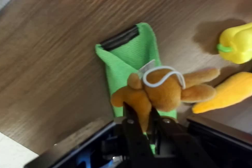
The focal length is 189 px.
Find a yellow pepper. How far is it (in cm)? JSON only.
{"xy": [243, 42], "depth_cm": 24.3}
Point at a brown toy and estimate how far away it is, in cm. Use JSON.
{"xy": [162, 95], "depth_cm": 15.0}
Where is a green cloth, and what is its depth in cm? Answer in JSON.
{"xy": [143, 46], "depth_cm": 24.7}
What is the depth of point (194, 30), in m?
0.267
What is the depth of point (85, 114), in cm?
28.5
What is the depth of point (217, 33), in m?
0.278
